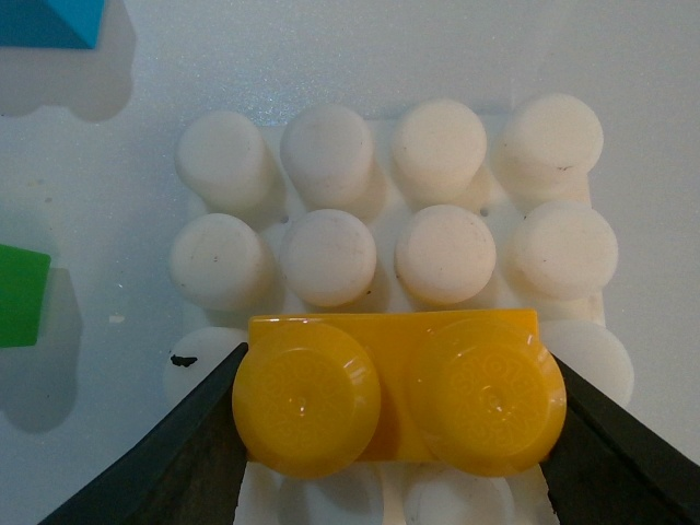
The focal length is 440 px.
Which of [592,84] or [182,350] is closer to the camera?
[182,350]

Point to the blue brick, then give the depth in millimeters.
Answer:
(50, 21), 147 millimeters

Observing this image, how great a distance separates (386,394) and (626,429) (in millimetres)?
42

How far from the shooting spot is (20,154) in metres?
0.157

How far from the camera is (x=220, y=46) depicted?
0.160m

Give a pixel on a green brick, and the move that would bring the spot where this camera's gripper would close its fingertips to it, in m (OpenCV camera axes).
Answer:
[21, 295], offset (-0.113, -0.013, 0.036)

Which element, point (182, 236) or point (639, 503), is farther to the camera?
point (182, 236)

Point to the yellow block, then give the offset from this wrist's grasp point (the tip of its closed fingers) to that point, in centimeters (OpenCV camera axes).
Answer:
[399, 399], offset (0.1, 0.5, -1.6)

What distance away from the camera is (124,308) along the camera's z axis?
14.6cm

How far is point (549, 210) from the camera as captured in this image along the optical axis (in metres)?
0.112

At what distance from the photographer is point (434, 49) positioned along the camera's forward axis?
15.3cm

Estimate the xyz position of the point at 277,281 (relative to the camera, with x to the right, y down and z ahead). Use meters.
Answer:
(-0.021, 0.004, 0.126)

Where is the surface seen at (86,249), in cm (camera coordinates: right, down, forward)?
(-9.1, -0.6, 15.0)

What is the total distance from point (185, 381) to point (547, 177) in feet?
0.354

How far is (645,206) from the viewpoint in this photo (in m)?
0.141

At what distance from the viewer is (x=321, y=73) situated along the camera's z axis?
6.10 inches

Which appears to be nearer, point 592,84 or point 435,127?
point 435,127

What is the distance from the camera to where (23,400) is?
0.144 meters

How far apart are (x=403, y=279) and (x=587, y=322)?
0.048 m

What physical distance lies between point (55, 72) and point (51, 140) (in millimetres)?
27
